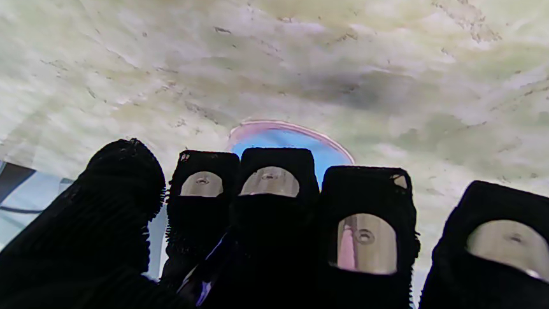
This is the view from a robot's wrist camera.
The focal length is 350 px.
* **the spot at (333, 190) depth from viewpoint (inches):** 3.5
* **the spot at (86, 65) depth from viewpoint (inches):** 7.8
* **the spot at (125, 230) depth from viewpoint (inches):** 3.0
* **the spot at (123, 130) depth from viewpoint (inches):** 10.1
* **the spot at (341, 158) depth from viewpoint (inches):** 8.1
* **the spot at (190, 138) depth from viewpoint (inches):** 9.4
